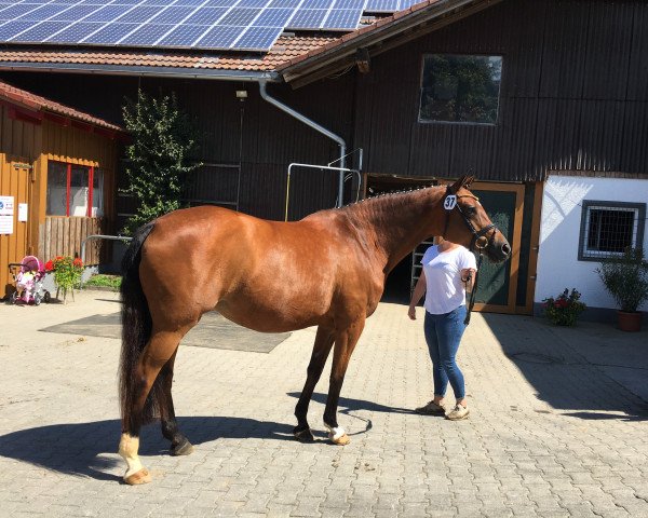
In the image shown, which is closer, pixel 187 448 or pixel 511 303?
pixel 187 448

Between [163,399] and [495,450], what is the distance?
8.50 feet

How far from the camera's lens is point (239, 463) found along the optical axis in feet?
14.3

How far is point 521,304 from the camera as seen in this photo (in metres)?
13.1

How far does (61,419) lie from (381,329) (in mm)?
6268

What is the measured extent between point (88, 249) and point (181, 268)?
10.4 meters

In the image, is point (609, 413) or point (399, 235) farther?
point (609, 413)

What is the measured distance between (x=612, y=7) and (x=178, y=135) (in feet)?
30.8

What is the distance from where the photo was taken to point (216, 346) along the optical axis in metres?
8.31

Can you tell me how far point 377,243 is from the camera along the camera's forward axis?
4977mm

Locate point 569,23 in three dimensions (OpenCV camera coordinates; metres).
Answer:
(5.01, -4.82, 12.65)

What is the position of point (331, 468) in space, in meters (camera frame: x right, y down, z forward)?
(0.05, 1.47, 4.35)

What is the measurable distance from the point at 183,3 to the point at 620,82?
36.6ft

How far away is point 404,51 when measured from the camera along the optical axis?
13.1 m

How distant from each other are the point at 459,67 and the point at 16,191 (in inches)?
352

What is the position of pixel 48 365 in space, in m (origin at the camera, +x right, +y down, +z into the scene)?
(-3.02, 1.16, 6.77)

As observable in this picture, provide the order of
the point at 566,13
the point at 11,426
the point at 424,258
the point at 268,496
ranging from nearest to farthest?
the point at 268,496, the point at 11,426, the point at 424,258, the point at 566,13

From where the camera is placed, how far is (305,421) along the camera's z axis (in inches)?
196

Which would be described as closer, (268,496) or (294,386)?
(268,496)

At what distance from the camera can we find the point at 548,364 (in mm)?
8539

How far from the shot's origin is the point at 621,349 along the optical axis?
10.0 meters

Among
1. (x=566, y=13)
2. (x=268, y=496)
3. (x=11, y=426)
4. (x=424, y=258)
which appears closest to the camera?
(x=268, y=496)

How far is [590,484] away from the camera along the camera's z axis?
4227 millimetres
